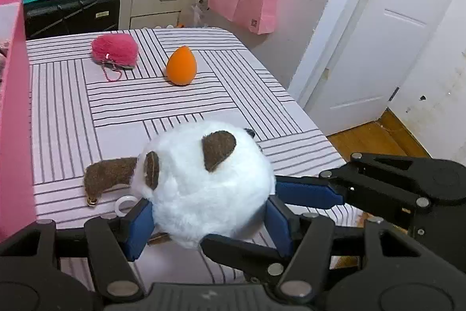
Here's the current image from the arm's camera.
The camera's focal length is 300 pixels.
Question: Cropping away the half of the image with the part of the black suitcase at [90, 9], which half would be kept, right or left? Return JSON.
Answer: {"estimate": "right"}

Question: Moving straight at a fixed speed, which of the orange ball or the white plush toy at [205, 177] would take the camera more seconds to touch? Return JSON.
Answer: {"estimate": "the orange ball"}

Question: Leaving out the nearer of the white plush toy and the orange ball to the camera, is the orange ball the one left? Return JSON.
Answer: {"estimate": "yes"}

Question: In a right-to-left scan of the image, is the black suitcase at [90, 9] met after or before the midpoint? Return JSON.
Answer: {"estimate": "after"}

